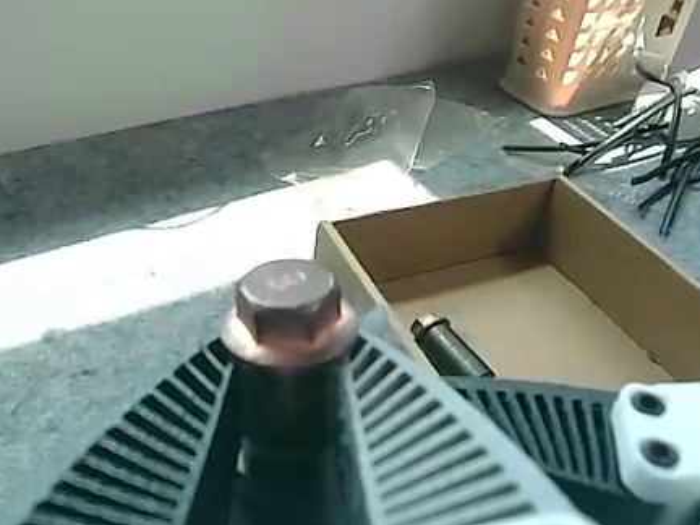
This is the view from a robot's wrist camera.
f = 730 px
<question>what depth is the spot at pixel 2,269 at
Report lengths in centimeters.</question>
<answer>Somewhere near 37.8cm.</answer>
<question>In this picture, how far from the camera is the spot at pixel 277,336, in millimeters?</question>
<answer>Roughly 106mm.</answer>
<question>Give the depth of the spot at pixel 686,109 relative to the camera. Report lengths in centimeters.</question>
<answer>I'd estimate 56.5cm.</answer>
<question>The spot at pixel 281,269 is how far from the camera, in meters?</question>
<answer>Estimated at 0.114m.</answer>
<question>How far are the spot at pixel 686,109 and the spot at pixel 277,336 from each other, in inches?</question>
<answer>The distance is about 21.5in.</answer>
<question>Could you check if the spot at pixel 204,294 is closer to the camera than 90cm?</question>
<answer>Yes</answer>
